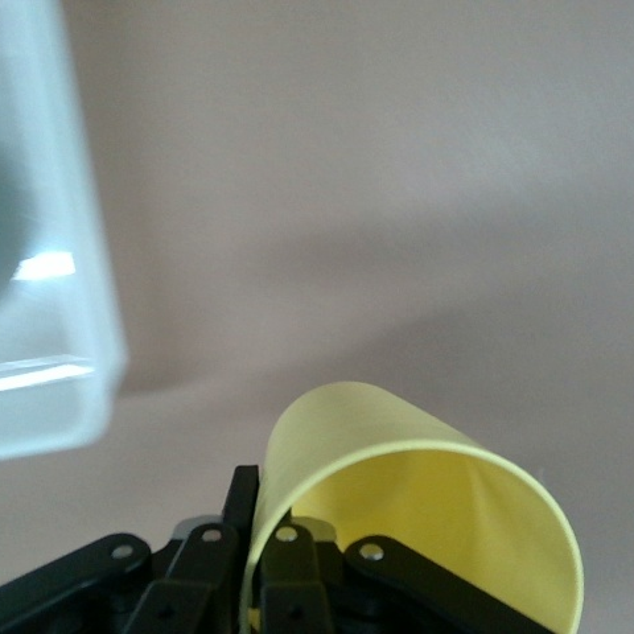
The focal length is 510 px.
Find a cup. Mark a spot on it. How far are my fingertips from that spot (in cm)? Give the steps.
Where the fingertips would meet: at (261, 516), depth ~ 16.4 cm
Cup: at (420, 509), depth ~ 18.7 cm
Ahead = object depth - fingertip depth = 18.7 - 16.4 = 2.3 cm
Right of the fingertips ~ 5.7 cm
Down from the fingertips ~ 0.6 cm
Straight-line distance = sqrt(ahead**2 + right**2 + down**2) = sqrt(2.3**2 + 5.7**2 + 0.6**2) = 6.2 cm
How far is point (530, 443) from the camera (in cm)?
34.5
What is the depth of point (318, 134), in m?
0.303
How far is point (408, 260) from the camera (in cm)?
32.0
